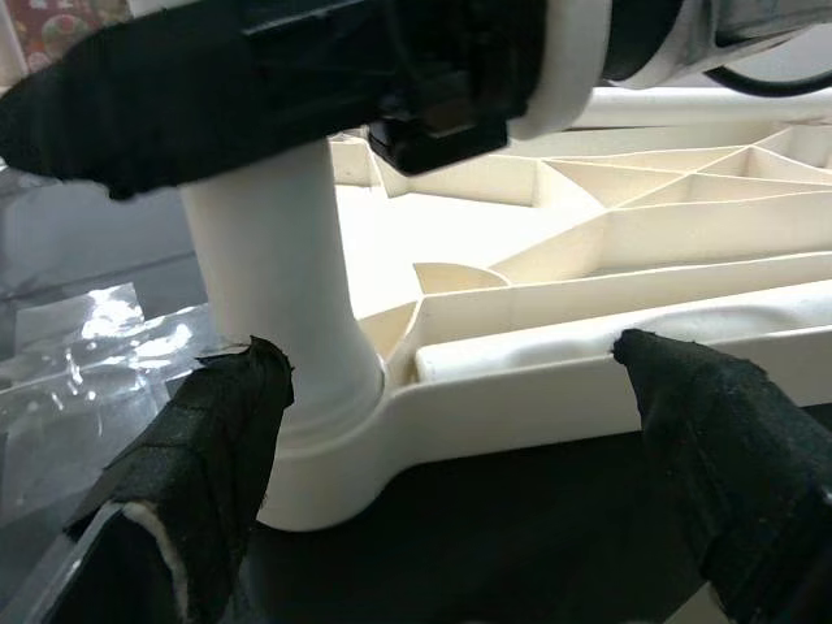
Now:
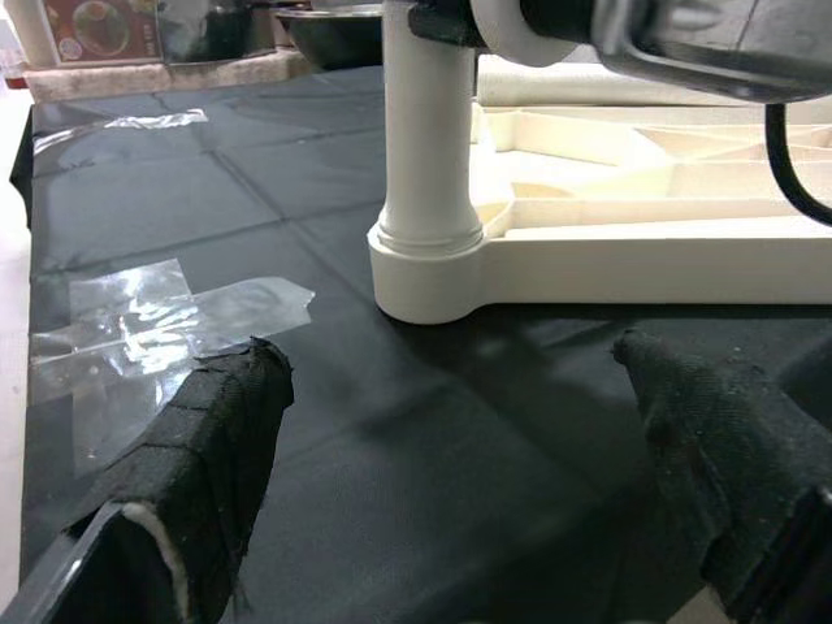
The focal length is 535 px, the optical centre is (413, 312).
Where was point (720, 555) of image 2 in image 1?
on the gripper
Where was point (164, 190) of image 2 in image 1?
[126, 209]
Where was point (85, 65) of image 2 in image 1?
hidden
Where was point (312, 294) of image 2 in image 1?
hidden
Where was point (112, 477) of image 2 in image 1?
on the gripper
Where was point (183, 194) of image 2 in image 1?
[146, 213]
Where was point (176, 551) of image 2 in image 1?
on the gripper
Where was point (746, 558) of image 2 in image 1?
on the gripper
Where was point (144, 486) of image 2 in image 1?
on the gripper
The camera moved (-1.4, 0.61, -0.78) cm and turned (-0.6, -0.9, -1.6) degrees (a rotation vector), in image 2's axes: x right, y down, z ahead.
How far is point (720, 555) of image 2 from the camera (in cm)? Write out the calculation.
In image 1: it moves with the camera, so can't triangulate
Estimated depth ≈ 7.0 cm
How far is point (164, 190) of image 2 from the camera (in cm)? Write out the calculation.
In image 1: (126, 209)
Lens distortion: small
Without the rotation = (126, 209) rotated by (0.6, 0.9, 1.6) degrees = (139, 196)
Shift in x = 139 - 164 = -25 px
Pixels from centre = 139 - 413 = -274 px
Depth = (focal length × move right - pixels from centre × move ahead) / shift = (535 × (-1.4) - (-274) × (-0.78)) / (-25) = (-749 - 213.72) / (-25) = -962.72 / (-25) = 38.5 cm
